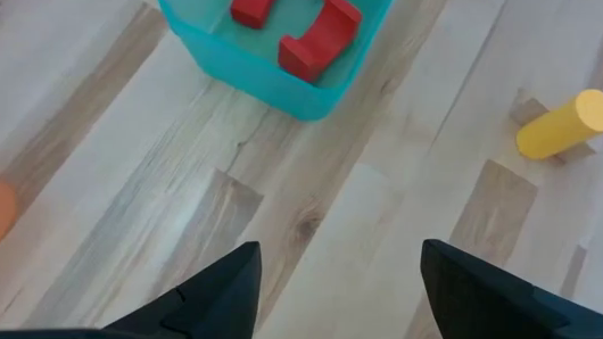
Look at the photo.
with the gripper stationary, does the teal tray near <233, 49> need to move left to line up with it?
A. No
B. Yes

A. No

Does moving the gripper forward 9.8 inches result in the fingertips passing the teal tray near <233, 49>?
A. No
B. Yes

B. Yes

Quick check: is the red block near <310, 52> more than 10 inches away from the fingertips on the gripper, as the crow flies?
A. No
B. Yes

A. No

